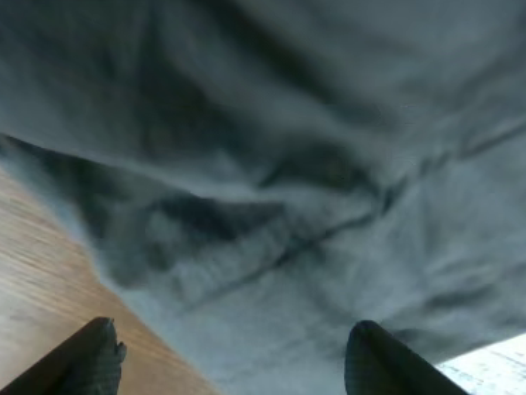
Tell me the sideways distance I'd have to cover to line up with the grey cloth located at (250, 177).
=> Right 0.5 centimetres.
In the picture from the camera on the wrist, what's the up/down difference between the grey cloth located at (250, 177) and the gripper's direction line?
A) up 2.4 centimetres B) down 2.4 centimetres
=> A
How much reach is still needed along the approach axis to get level with the grey cloth located at (250, 177)?
A) 2.0 centimetres B) 7.1 centimetres C) 4.6 centimetres D) 3.0 centimetres
=> D
